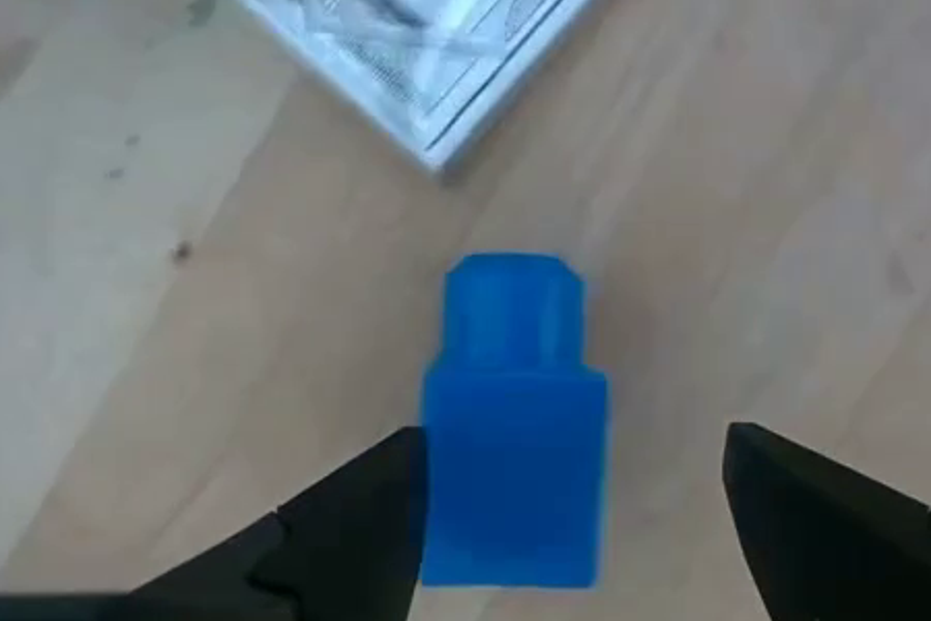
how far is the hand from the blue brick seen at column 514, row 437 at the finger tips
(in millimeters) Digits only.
10
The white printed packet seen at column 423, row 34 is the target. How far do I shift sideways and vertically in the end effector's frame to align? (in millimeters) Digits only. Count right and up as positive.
-26, 64
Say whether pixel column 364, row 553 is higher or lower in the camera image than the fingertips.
lower
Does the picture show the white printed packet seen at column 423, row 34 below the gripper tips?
no
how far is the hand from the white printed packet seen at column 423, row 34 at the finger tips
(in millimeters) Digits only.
77
